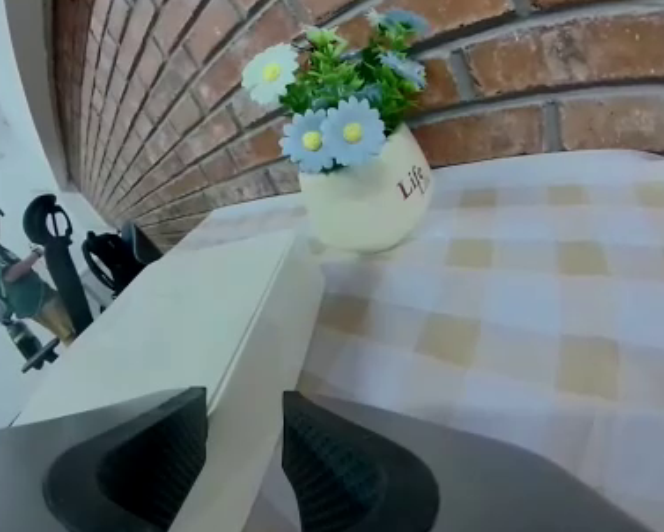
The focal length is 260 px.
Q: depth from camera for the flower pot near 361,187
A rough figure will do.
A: ~21cm
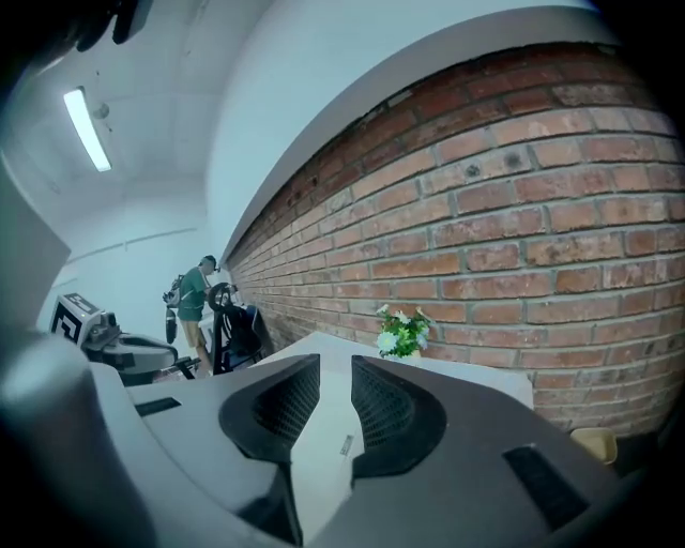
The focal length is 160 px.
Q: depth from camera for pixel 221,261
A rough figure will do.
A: ~197cm
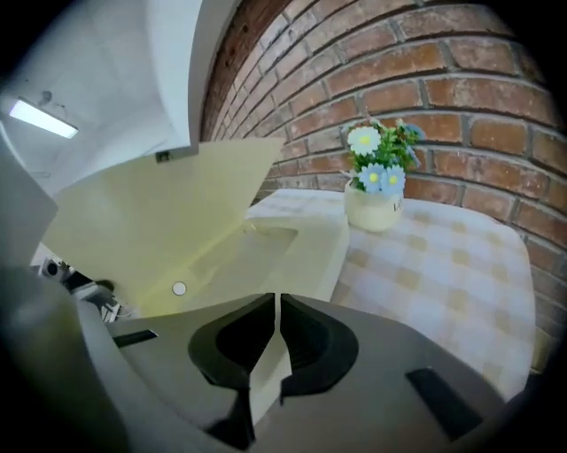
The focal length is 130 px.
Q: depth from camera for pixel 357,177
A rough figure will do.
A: ~21cm
